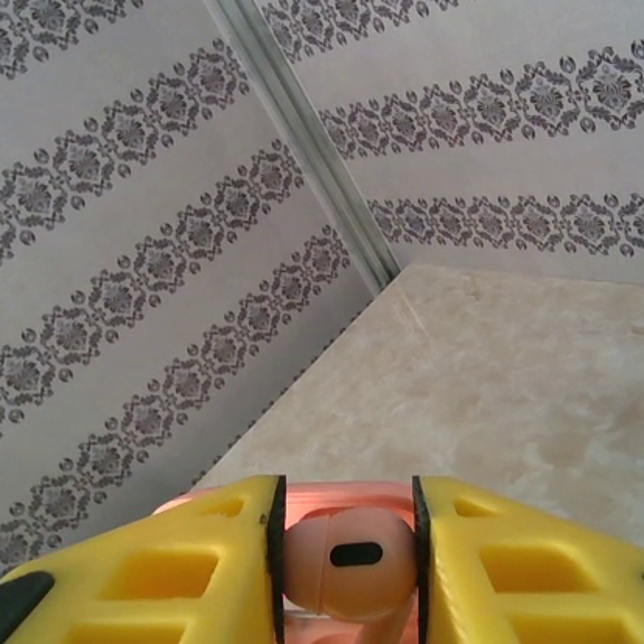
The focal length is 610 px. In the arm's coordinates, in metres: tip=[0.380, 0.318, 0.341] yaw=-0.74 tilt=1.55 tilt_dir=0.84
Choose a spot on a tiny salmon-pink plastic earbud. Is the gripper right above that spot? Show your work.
Tiny salmon-pink plastic earbud: pixel (350, 567)
Spot straight below the gripper: (352, 508)
Offset right in the picture ≈ 0.000 m
Offset up in the picture ≈ -0.010 m
Picture right, in the arm's axes = (cos(yaw), sin(yaw)) = (cos(-0.74), sin(-0.74)) = (0.738, -0.674)
Picture up, in the arm's axes = (-sin(yaw), cos(yaw)) = (0.674, 0.738)
Move = offset right * picture right + offset up * picture up = 0.000 * (0.738, -0.674) + (-0.010) * (0.674, 0.738) = (-0.007, -0.007) m
Target = tip + move = (0.380, 0.318) + (-0.007, -0.007) = (0.373, 0.311) m
Distance to move = sqrt((-0.007)^2 + (-0.007)^2) = 0.010 m
Lined up (within 0.02 m)? 0.010 < 0.02, so yes
